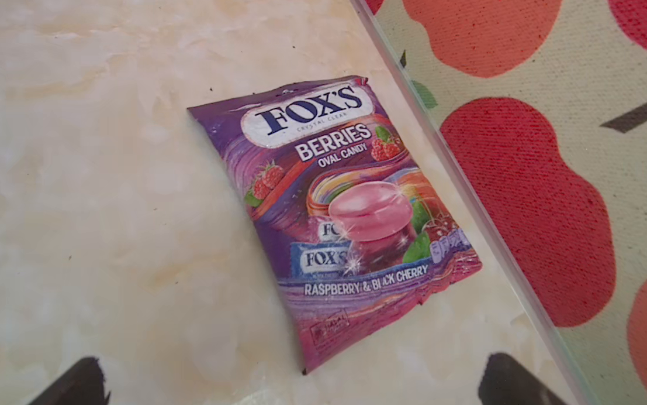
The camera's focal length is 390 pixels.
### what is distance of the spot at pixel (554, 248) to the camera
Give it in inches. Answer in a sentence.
The z-distance from the camera to the spot at pixel (554, 248) is 12.8 inches.

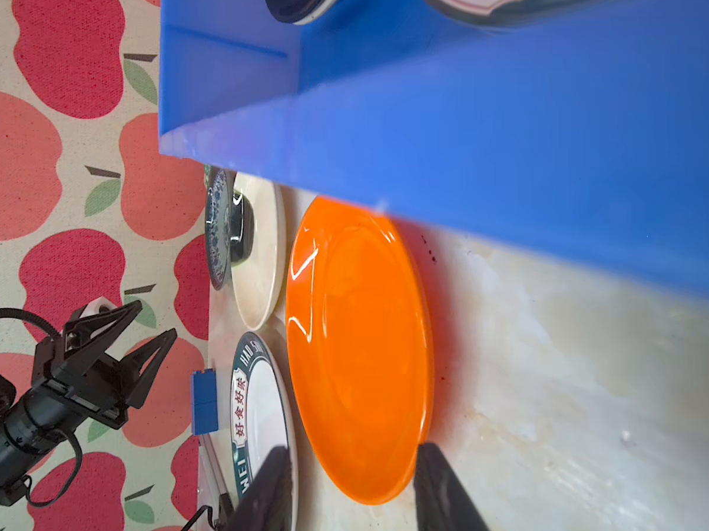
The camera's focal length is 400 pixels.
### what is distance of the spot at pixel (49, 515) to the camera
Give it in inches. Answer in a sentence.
The z-distance from the camera to the spot at pixel (49, 515) is 25.3 inches.

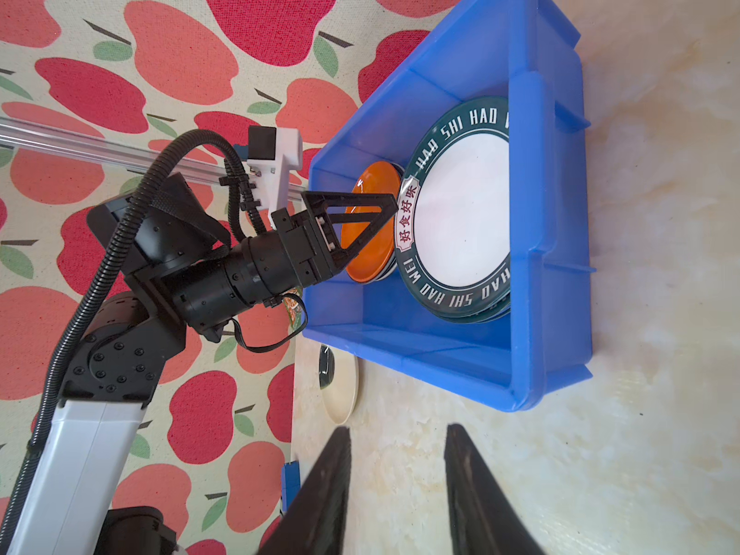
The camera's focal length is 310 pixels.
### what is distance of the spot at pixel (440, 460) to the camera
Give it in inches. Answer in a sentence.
The z-distance from the camera to the spot at pixel (440, 460) is 13.1 inches.

